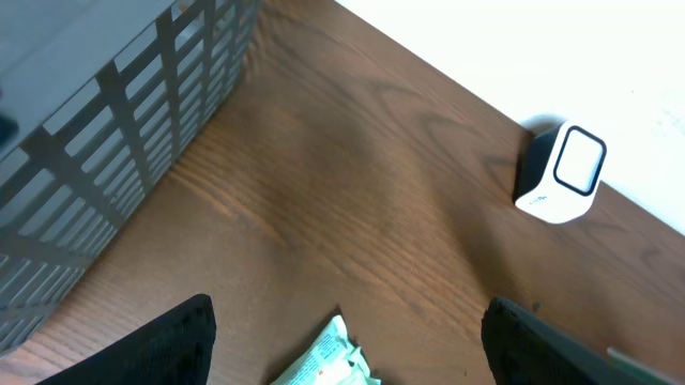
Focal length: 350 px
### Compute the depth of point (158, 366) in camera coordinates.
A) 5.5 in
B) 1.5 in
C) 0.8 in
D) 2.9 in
D

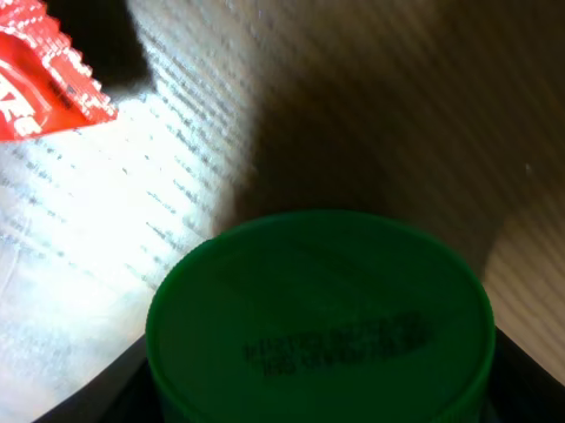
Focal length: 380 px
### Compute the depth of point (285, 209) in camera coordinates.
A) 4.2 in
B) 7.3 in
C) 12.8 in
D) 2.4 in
A

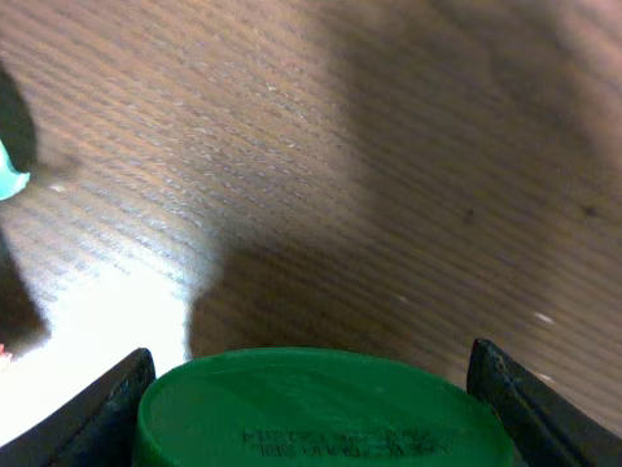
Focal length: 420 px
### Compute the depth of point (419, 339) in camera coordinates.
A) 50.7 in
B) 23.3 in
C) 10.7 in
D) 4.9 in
D

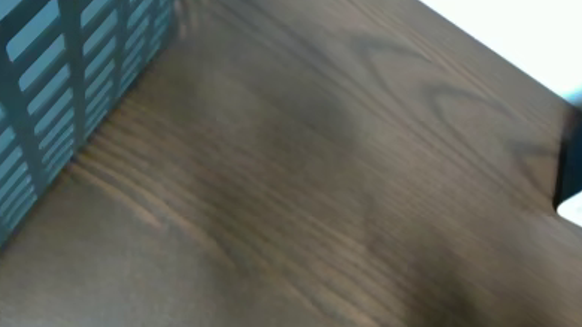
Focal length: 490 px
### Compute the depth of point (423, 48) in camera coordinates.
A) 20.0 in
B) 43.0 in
A

